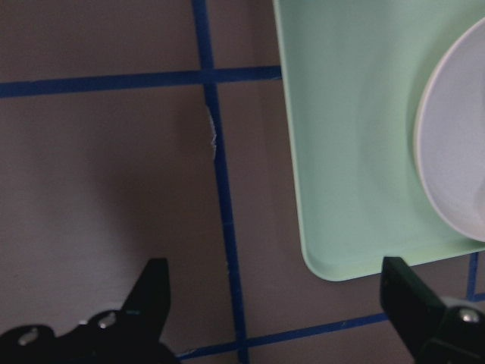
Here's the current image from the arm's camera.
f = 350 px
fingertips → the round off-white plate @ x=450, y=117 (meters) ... 0.229
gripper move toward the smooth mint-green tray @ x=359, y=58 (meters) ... right: 0.071, then up: 0.107, then forward: 0.141
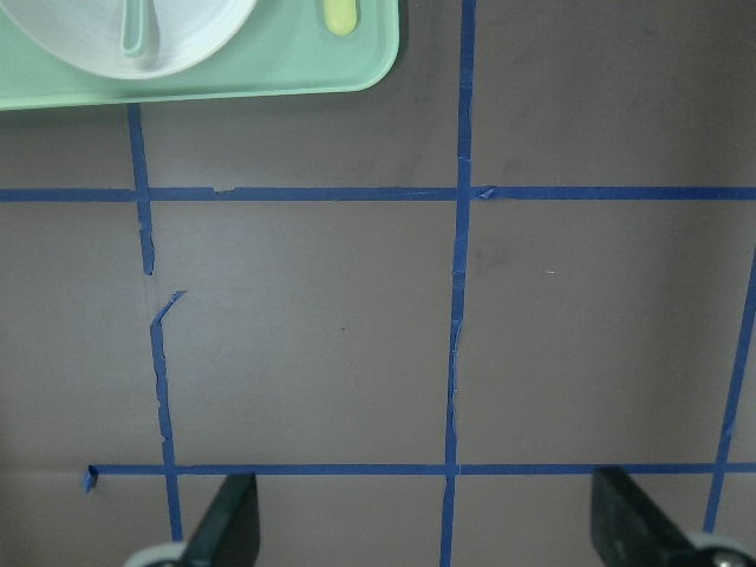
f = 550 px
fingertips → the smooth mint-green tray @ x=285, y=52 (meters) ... 0.327
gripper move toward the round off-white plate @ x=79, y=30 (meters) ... left: 0.225, then up: 0.213, then forward: 0.244
